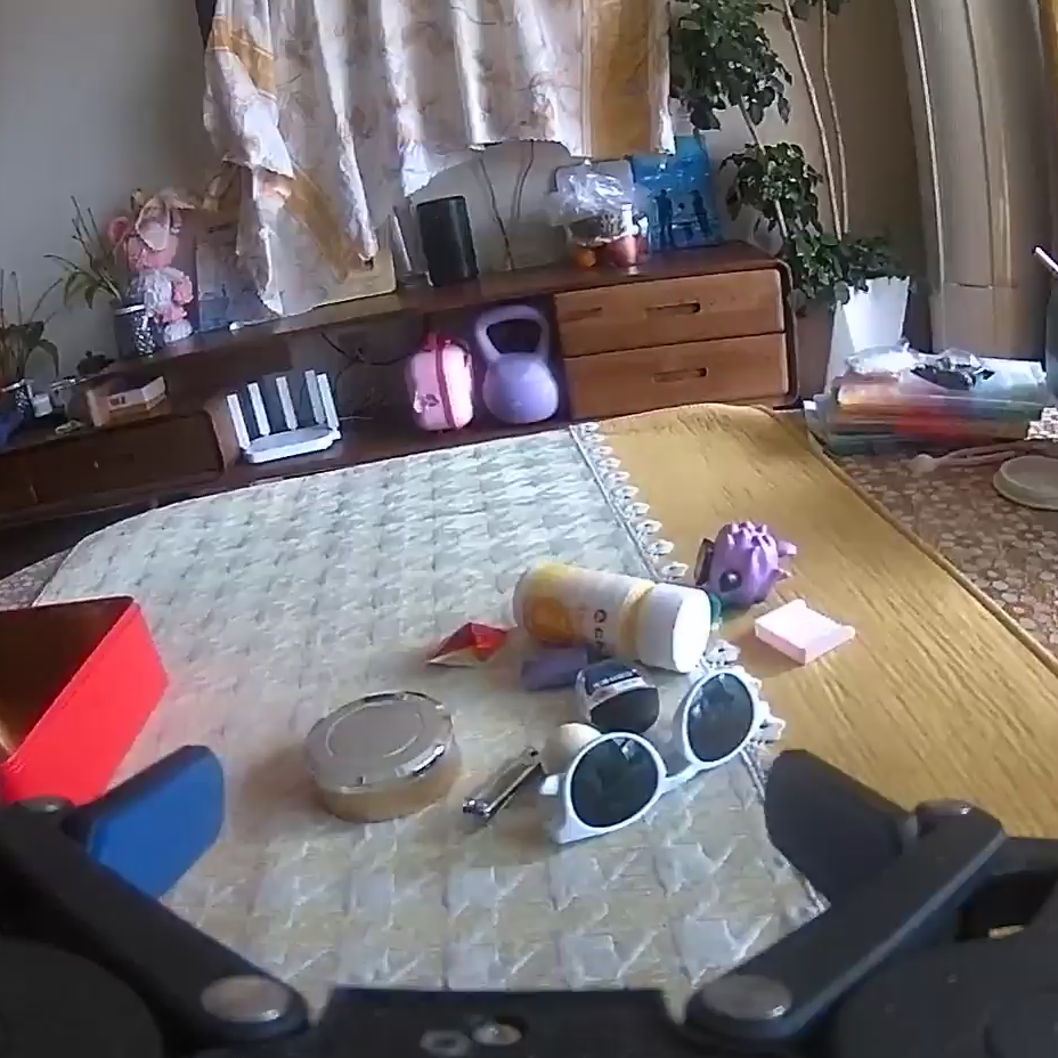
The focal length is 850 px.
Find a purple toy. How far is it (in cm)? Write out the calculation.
Location: (742, 558)
Endpoints: (710, 539), (771, 585)
Apparent size = √((771 − 710)² + (585 − 539)²) = 76 px
Real size ≈ 4.6 cm
Depth = focal length × real size ÷ apparent size = 850 × 4.6 ÷ 76 = 51.4 cm
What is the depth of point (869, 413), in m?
0.680
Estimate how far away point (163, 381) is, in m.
2.035
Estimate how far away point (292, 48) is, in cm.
175.6
